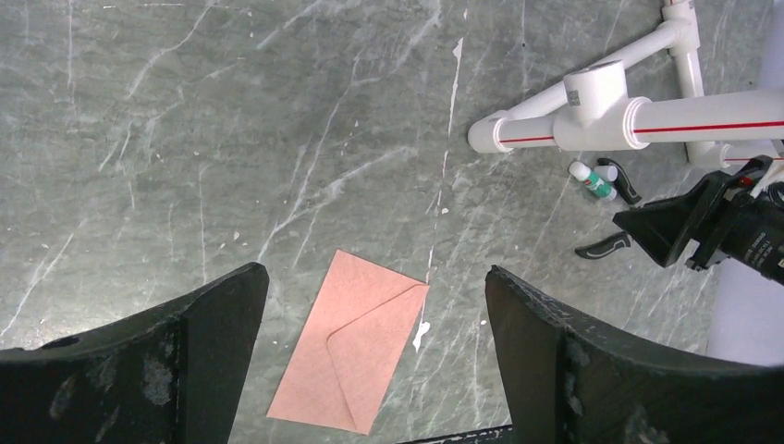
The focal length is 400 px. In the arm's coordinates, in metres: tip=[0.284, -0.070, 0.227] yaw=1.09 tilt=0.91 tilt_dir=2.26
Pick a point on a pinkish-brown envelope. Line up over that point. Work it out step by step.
Pinkish-brown envelope: at (368, 301)
Spot straight below the gripper: (268, 227)
Error right in the image ≈ 0.093 m
Error up in the image ≈ -0.074 m
Image right, in the arm's axes = (cos(yaw), sin(yaw)) = (cos(1.09), sin(1.09)) = (0.462, 0.887)
Image up, in the arm's axes = (-sin(yaw), cos(yaw)) = (-0.887, 0.462)
Move = error right × image right + error up × image up = 0.093 × (0.462, 0.887) + (-0.074) × (-0.887, 0.462) = (0.109, 0.048) m
New position = tip + move = (0.284, -0.070) + (0.109, 0.048) = (0.393, -0.022) m
Distance to move = √(0.109² + 0.048²) = 0.119 m
Lined up before moving (within 0.02 m)? 0.119 ≥ 0.02, so no
